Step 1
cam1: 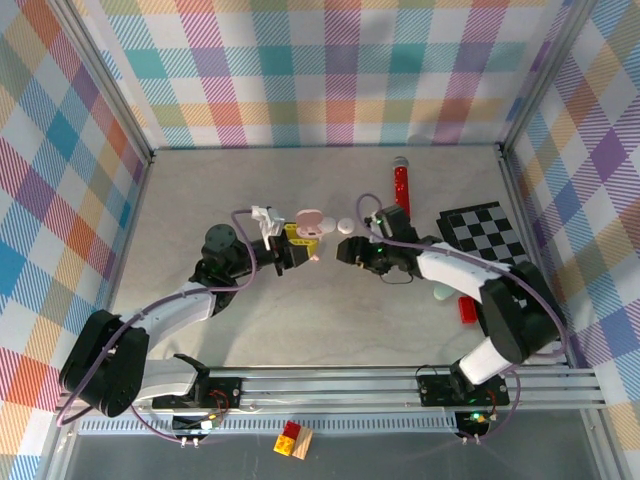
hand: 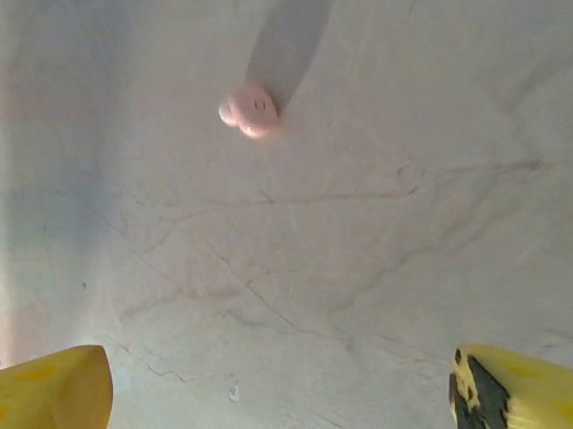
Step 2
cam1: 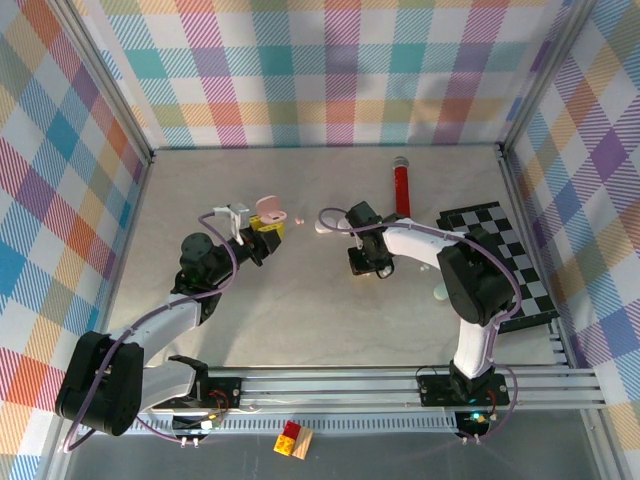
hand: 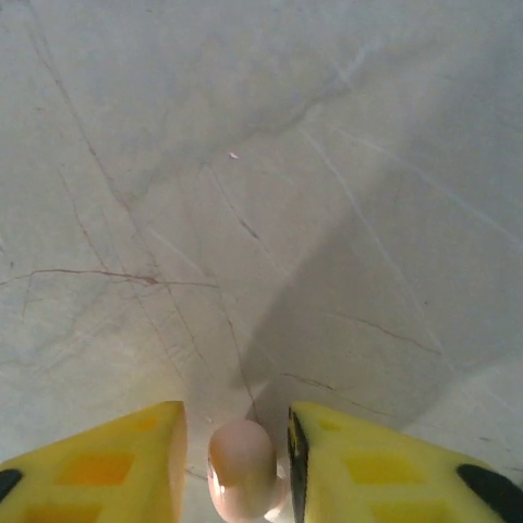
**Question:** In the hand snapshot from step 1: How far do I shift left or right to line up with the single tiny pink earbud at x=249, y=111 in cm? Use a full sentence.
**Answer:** The arm's lateral step to align the jaws with the single tiny pink earbud at x=249, y=111 is 1.0 centimetres to the left.

